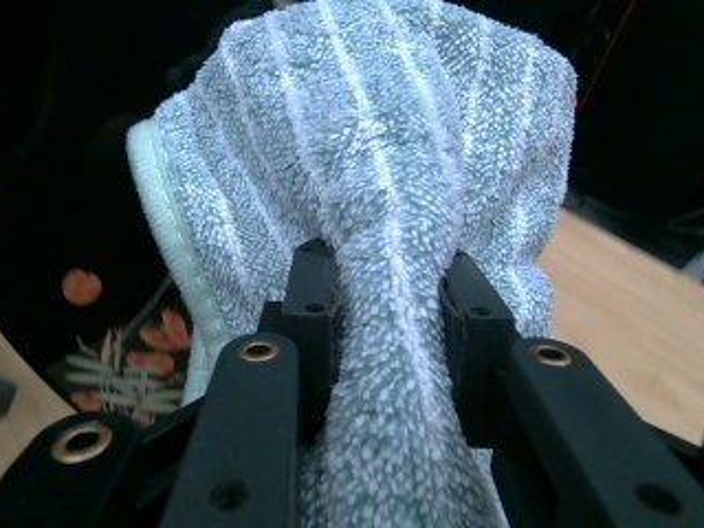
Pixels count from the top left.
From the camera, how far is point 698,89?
~129.6 cm
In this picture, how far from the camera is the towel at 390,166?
~10.1 cm
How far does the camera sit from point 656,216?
~144.9 cm
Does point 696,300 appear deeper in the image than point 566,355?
yep
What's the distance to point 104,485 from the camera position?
~5.1 cm
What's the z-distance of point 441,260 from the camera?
~9.5 cm
